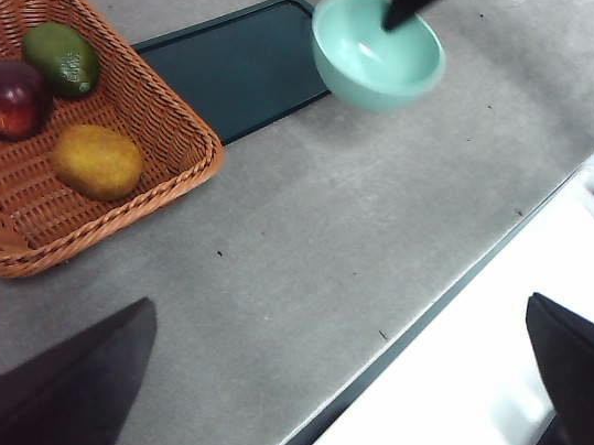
How far must the end effector travel sideways and vertically to aim directly at the green avocado?
Options: right: 25cm, then down: 2cm | right: 25cm, then up: 2cm | left: 25cm, then up: 2cm | left: 25cm, then down: 2cm
left: 25cm, then up: 2cm
how far the dark purple-red fruit from gripper fingers
Options: 41cm | 26cm
41cm
What lateral offset separates the orange-brown fruit from the gripper's fingertips?
Options: left: 20cm | right: 20cm
left: 20cm
How far is the wicker basket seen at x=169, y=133 from the end of the gripper fingers?
Options: 37cm | 72cm
37cm
Determine if the end effector, advanced 73cm along its pointing direction, would still be short of the green avocado.
Options: No | Yes
No
how far is the orange-brown fruit in front of gripper along the direction its pointing
Options: 28cm | 17cm | 45cm
28cm
